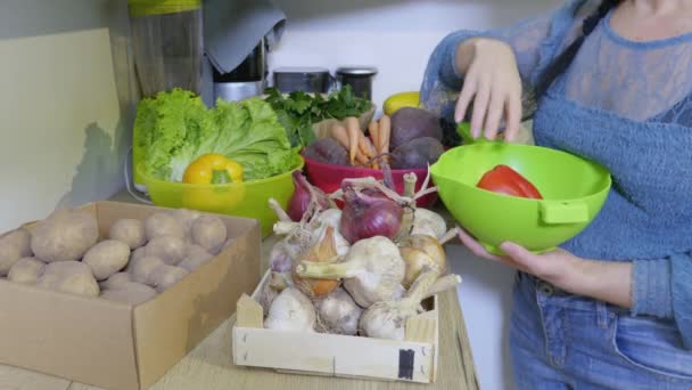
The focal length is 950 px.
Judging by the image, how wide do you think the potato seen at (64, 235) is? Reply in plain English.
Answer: Something like 7cm.
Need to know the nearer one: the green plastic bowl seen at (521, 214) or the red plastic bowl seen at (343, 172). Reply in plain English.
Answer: The green plastic bowl is closer to the camera.
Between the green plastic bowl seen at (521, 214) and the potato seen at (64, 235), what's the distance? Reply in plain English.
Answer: The distance is about 62cm.
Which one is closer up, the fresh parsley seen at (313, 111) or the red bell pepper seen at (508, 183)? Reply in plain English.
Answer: The red bell pepper sits closer.
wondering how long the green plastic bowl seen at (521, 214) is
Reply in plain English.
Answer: I make the green plastic bowl seen at (521, 214) about 24cm.
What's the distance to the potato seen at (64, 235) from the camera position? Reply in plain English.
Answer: Looks like 127cm.
